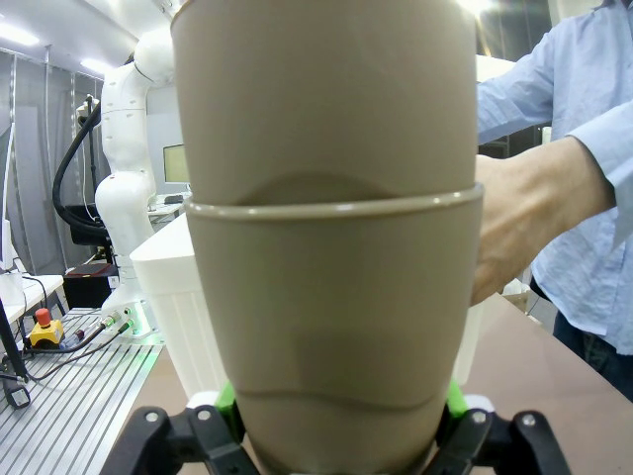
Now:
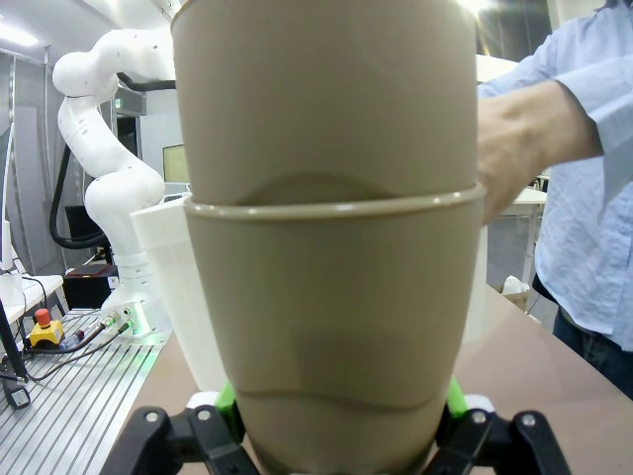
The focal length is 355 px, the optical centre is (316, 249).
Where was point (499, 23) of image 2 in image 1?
[500, 23]
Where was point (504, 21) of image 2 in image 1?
[505, 21]
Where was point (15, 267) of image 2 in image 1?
[15, 267]
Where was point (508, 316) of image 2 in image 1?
[508, 316]
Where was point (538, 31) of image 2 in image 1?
[538, 31]
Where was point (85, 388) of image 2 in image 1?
[85, 388]
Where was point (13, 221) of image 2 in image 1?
[13, 220]
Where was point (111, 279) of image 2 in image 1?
[111, 279]
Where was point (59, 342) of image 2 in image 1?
[59, 342]
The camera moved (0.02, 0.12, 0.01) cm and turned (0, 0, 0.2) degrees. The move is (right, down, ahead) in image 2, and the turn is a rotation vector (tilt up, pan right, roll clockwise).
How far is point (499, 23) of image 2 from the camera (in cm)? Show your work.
Same point in image 1: (500, 23)
Lens distortion: too large to triangulate
Estimated depth ~ 474.9 cm
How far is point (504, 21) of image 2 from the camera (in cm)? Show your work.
Same point in image 1: (505, 21)
Lens distortion: too large to triangulate
Estimated depth ~ 471.4 cm
